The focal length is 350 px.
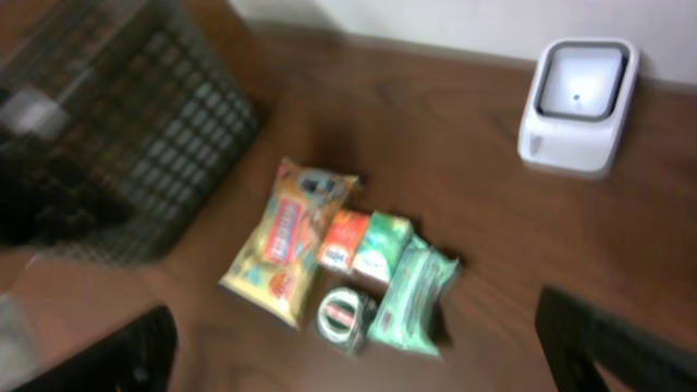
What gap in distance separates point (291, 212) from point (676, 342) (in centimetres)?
41.0

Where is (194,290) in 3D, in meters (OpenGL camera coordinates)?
(-0.233, -0.148, -0.544)

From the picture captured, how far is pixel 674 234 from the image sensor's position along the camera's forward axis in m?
0.34

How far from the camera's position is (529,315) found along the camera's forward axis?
3.60 inches

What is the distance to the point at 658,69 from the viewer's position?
39.4 cm

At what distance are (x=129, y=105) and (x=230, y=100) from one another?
0.15m

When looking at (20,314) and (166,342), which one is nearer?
(166,342)

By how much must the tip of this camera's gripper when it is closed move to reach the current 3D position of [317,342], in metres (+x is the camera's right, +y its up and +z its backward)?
(-0.034, -0.145, -0.334)

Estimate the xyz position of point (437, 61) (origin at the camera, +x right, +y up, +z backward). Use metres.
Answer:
(0.145, 0.209, -0.554)

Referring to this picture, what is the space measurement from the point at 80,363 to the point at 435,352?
0.35 metres

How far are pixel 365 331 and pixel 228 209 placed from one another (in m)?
0.32

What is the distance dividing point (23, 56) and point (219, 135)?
0.29 m

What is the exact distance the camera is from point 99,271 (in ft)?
2.15

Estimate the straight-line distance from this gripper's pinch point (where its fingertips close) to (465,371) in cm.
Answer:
32.0

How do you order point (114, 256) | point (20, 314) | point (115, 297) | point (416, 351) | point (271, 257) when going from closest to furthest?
point (416, 351) → point (271, 257) → point (114, 256) → point (115, 297) → point (20, 314)

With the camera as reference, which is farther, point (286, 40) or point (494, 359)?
point (286, 40)

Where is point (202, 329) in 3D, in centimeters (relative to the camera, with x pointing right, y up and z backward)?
(-20.6, -19.4, -50.5)

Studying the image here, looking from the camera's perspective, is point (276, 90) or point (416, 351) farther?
point (276, 90)

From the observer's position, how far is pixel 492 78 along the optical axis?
497 millimetres

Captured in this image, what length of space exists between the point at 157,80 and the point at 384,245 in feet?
1.19

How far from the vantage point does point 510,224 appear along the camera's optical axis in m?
0.40

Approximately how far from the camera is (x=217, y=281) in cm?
53.4

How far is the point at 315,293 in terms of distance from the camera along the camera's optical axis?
0.46 m

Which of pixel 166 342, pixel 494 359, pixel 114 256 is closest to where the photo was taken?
pixel 166 342

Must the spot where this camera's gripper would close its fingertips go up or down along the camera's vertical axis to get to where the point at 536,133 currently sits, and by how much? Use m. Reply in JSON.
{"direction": "up", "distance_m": 0.099}

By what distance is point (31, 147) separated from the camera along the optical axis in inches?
15.02

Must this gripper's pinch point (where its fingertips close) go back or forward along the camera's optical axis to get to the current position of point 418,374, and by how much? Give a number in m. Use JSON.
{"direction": "forward", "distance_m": 0.275}
